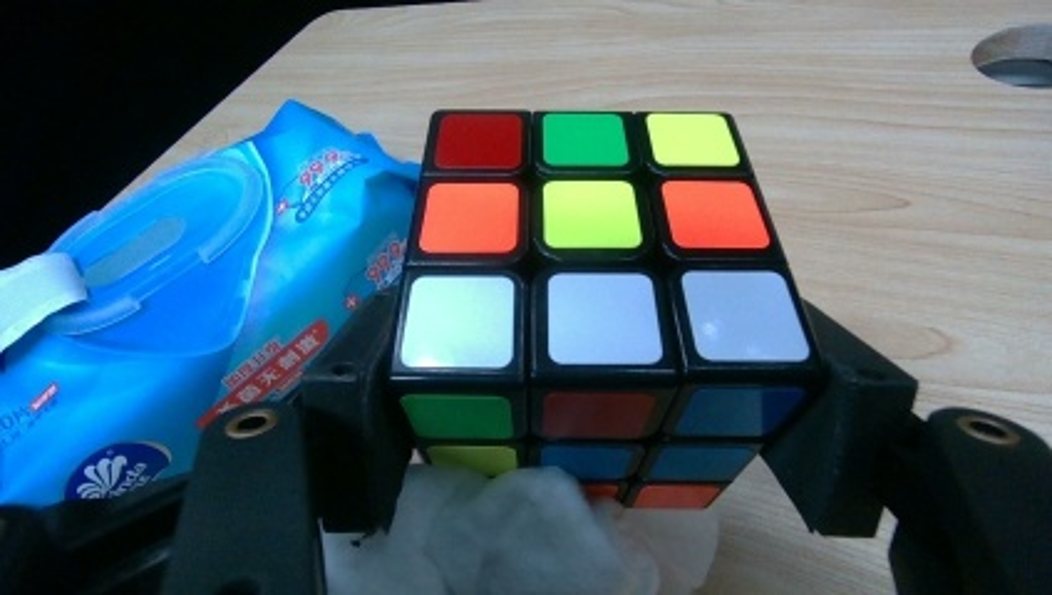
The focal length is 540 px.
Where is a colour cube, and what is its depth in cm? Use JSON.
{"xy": [604, 355], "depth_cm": 7.3}
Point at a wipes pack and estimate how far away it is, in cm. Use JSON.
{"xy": [224, 266], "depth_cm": 21.0}
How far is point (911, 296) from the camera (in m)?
0.19
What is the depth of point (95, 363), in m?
0.20
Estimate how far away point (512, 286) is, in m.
0.08
